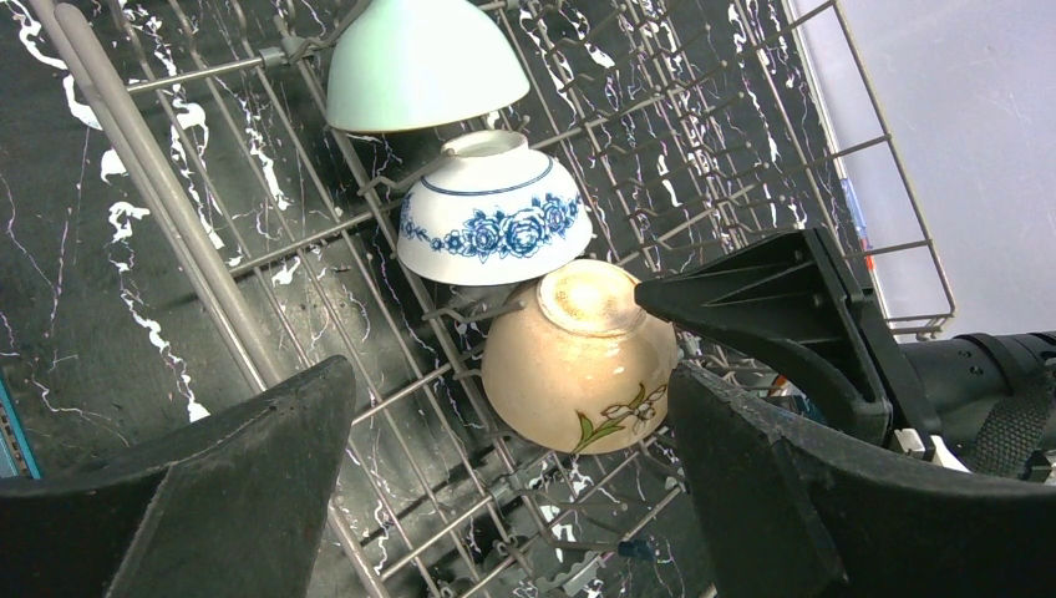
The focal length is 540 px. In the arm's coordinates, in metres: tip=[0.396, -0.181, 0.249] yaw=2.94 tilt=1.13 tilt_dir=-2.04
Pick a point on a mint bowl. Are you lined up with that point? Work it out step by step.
Mint bowl: at (424, 62)
Spot straight below the gripper: (337, 386)
Offset right in the image ≈ 0.005 m
Offset up in the image ≈ 0.155 m
Image right, in the arm's axes = (cos(yaw), sin(yaw)) = (cos(2.94), sin(2.94)) = (-0.980, 0.200)
Image up, in the arm's axes = (-sin(yaw), cos(yaw)) = (-0.200, -0.980)
Move = offset right * image right + offset up * image up = 0.005 * (-0.980, 0.200) + 0.155 * (-0.200, -0.980) = (-0.036, -0.151) m
Target = tip + move = (0.396, -0.181) + (-0.036, -0.151) = (0.360, -0.332) m
Length of the move = sqrt((-0.036)^2 + (-0.151)^2) = 0.155 m
Lined up (within 0.02 m)? 0.155 >= 0.02, so no
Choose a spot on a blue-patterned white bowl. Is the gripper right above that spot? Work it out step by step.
Blue-patterned white bowl: at (492, 224)
Spot straight below the gripper: (337, 386)
Offset right in the image ≈ 0.045 m
Offset up in the image ≈ 0.079 m
Image right, in the arm's axes = (cos(yaw), sin(yaw)) = (cos(2.94), sin(2.94)) = (-0.980, 0.200)
Image up, in the arm's axes = (-sin(yaw), cos(yaw)) = (-0.200, -0.980)
Move = offset right * image right + offset up * image up = 0.045 * (-0.980, 0.200) + 0.079 * (-0.200, -0.980) = (-0.060, -0.068) m
Target = tip + move = (0.396, -0.181) + (-0.060, -0.068) = (0.336, -0.249) m
Length of the move = sqrt((-0.060)^2 + (-0.068)^2) = 0.091 m
Lined up (within 0.02 m)? 0.091 >= 0.02, so no
